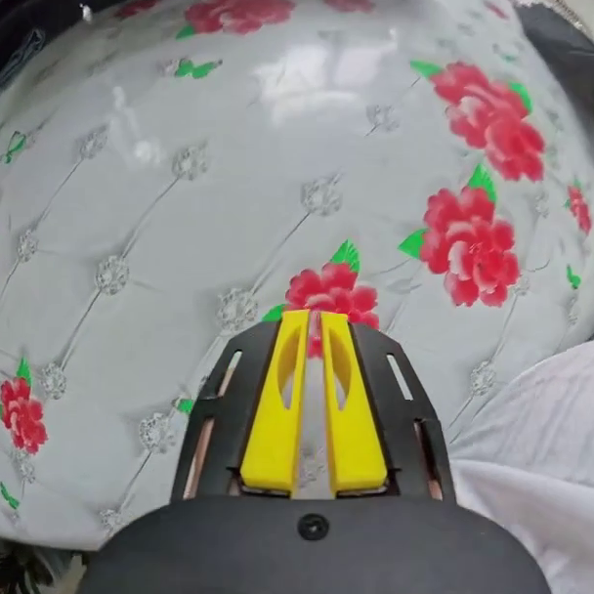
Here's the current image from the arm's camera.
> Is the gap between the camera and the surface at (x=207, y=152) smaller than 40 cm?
Yes
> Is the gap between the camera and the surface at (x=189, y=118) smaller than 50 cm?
Yes
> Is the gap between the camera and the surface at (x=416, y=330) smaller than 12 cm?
No
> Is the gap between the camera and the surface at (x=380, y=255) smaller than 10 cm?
No
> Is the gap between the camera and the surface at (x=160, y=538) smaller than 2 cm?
No
